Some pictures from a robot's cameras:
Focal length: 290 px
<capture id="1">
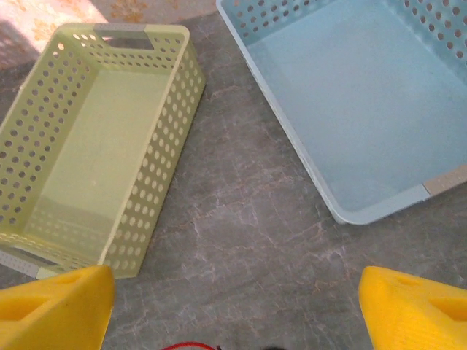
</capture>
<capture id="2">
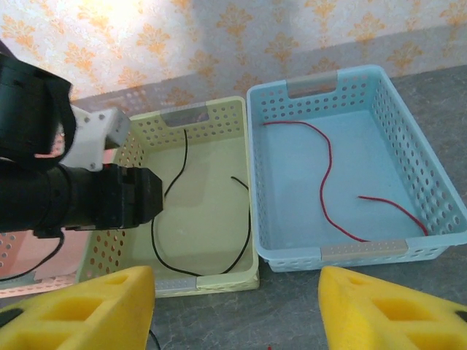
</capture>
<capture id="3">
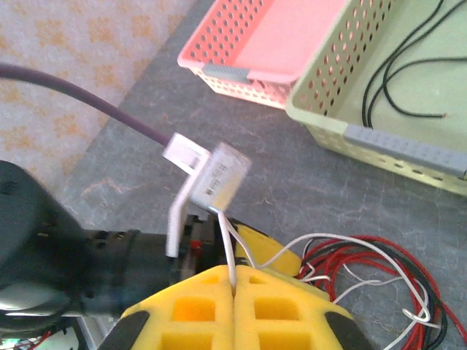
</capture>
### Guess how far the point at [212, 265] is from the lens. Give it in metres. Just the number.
0.182

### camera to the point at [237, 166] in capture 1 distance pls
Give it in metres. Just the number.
0.341

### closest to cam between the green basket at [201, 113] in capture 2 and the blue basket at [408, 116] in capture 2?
blue basket

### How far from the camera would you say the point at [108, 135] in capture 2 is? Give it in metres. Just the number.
0.288

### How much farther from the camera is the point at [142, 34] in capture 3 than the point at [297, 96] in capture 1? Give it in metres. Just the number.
0.313

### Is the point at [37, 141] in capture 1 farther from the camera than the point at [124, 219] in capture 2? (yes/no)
Yes

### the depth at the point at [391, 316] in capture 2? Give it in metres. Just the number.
0.072

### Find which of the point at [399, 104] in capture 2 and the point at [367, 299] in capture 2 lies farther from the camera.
point at [399, 104] in capture 2

